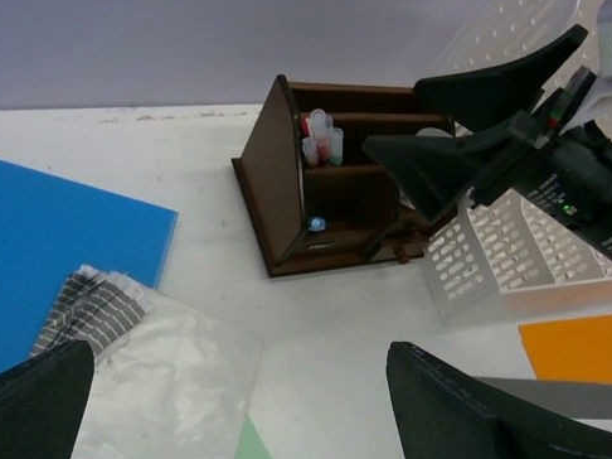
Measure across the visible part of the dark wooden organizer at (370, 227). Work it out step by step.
Actual size ~ 17.6 cm
Opposite edges: (341, 85), (341, 266)
Size in pixels = 266 - 85 = 181 px
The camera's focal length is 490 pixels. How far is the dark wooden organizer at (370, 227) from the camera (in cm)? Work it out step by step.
Depth = focal length * actual size / size in pixels = 490 * 17.6 / 181 = 47.6 cm
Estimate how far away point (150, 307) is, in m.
0.41
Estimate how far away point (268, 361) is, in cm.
45.9
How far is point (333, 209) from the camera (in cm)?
51.0
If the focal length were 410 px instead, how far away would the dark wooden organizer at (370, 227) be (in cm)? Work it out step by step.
Depth = focal length * actual size / size in pixels = 410 * 17.6 / 181 = 39.9 cm
